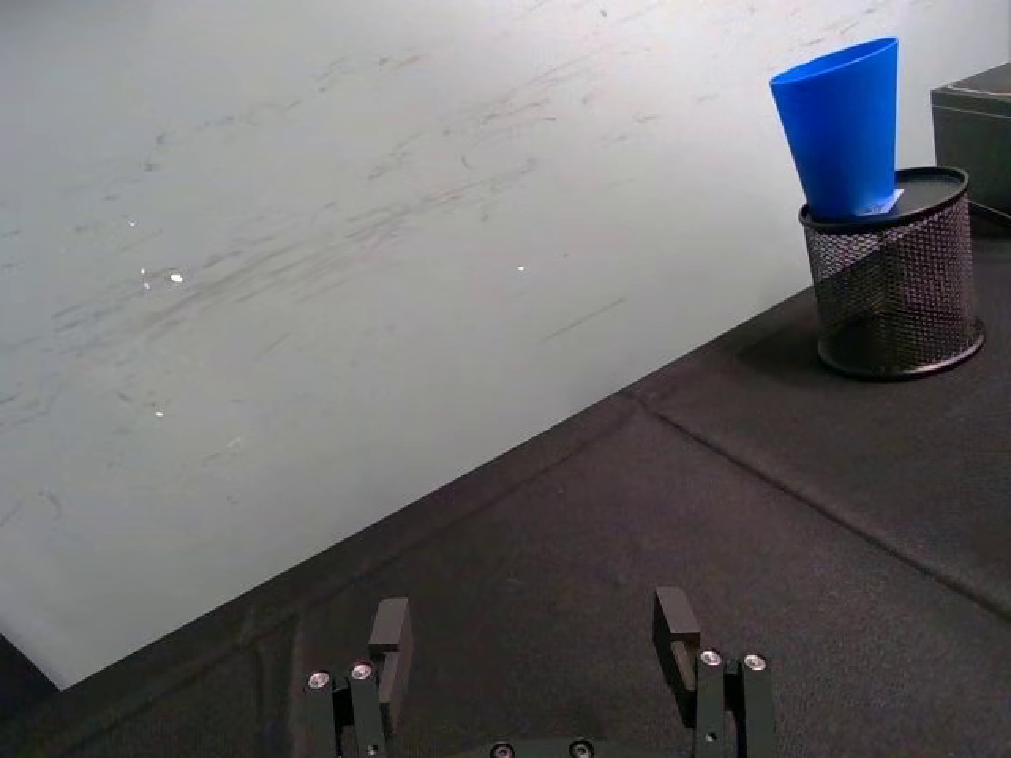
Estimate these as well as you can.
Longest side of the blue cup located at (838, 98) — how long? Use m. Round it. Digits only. 0.09
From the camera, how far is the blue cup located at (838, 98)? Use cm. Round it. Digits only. 32
